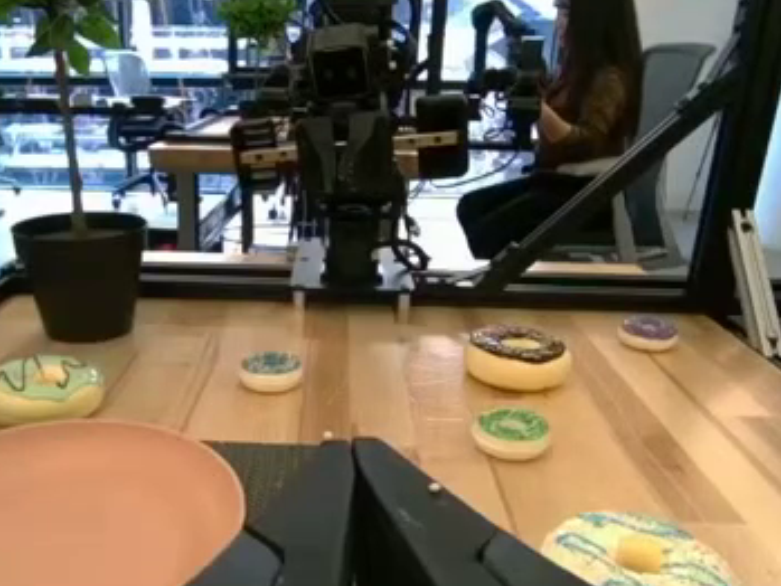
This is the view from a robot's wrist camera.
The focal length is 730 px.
> If a tool sits on the left side of the white donut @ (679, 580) in the camera's view and pushes it sideways, will the white donut move away from the gripper?
yes
> Of the two sideways gaps around the white donut, is the gap to the left border the larger one?
yes
